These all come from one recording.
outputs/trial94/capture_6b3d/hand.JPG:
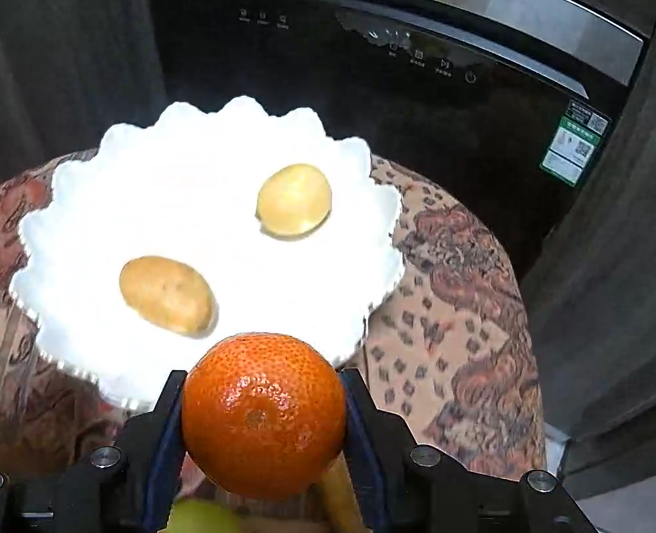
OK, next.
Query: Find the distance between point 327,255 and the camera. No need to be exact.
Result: About 13 inches.
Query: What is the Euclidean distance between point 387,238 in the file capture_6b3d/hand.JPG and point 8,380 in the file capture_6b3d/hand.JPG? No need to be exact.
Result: Somewhere around 12 inches.
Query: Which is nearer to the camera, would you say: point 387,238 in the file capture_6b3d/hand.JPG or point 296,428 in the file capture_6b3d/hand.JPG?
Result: I'd say point 296,428 in the file capture_6b3d/hand.JPG.
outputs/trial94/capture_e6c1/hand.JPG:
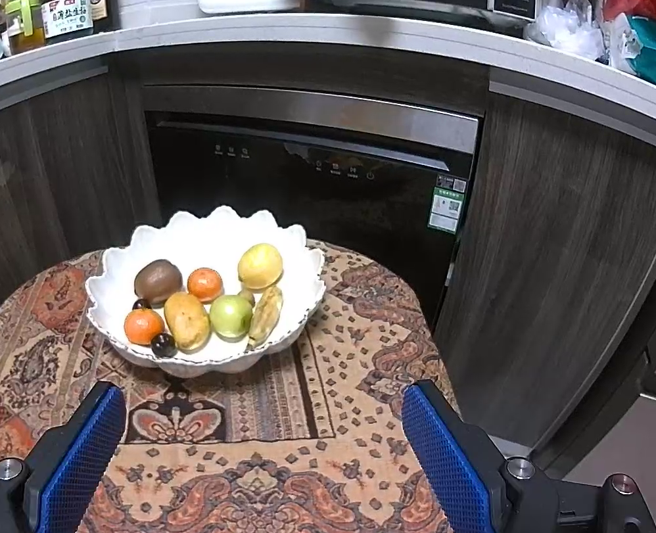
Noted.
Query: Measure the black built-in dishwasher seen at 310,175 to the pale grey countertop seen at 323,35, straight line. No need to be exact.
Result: That's roughly 9 inches.
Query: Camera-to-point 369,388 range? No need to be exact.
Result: Somewhere near 16 inches.
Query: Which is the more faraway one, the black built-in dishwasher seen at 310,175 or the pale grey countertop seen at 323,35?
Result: The black built-in dishwasher is farther.
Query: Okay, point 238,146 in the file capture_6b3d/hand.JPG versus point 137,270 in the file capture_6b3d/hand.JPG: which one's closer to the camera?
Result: Looks like point 137,270 in the file capture_6b3d/hand.JPG.
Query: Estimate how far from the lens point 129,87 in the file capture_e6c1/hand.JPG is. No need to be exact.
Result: 26 inches from the camera.
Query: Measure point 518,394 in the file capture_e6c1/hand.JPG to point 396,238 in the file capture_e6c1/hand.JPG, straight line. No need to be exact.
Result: roughly 16 inches
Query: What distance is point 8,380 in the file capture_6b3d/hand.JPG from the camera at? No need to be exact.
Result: Approximately 9 inches.
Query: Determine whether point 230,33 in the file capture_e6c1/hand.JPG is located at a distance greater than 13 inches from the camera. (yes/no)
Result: yes
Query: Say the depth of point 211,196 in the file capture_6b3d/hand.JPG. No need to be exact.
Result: Around 14 inches.
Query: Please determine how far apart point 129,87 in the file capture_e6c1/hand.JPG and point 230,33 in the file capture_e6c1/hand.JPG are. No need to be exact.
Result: Just about 11 inches.
